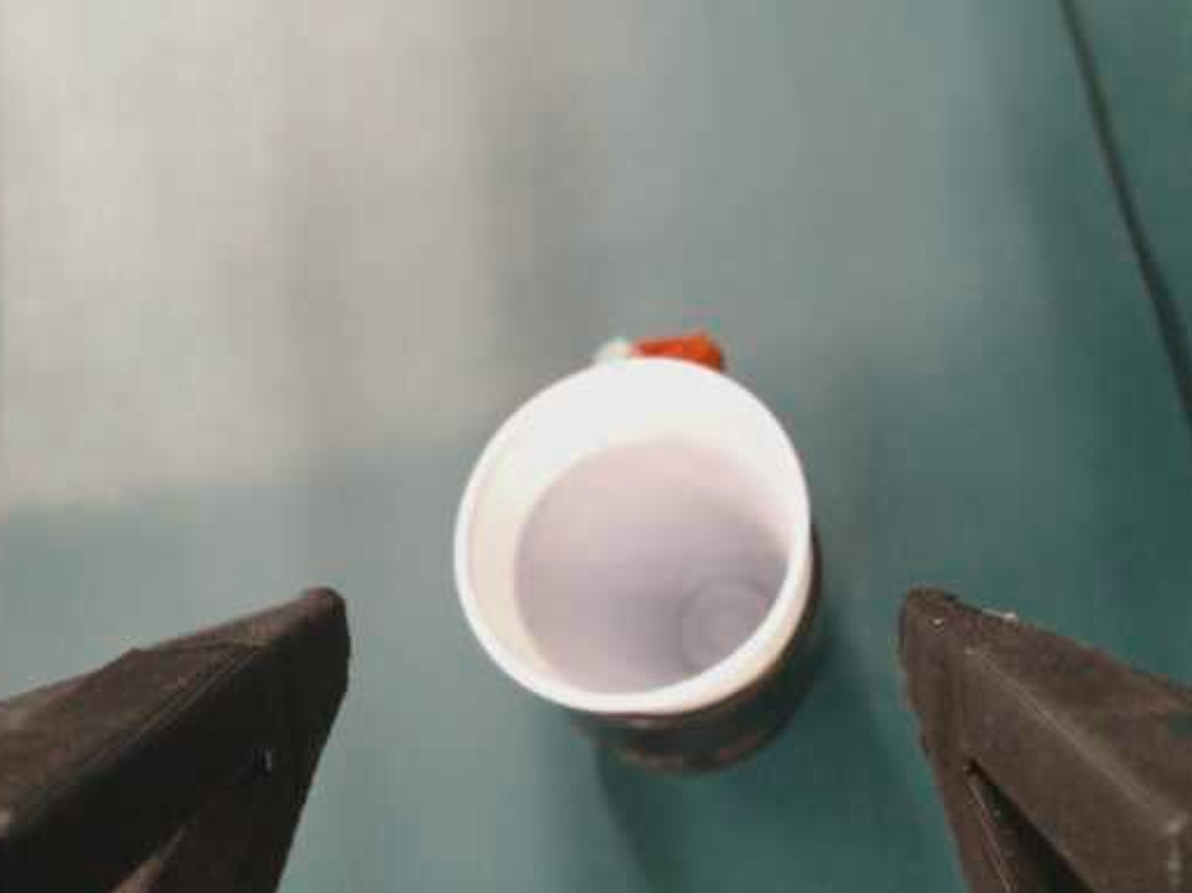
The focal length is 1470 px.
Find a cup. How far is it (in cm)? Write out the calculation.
Pixel: (634, 564)
Edge pixels: (521, 405), (778, 711)
Span in pixels = √((778 − 521)² + (711 − 405)²) = 400 px
Actual span ≈ 9.6 cm
Depth = focal length × actual span ÷ span in pixels = 1470 × 9.6 ÷ 400 = 35.3 cm
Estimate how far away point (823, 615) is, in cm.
39.2
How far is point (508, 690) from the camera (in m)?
0.39
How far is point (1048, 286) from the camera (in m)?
0.42
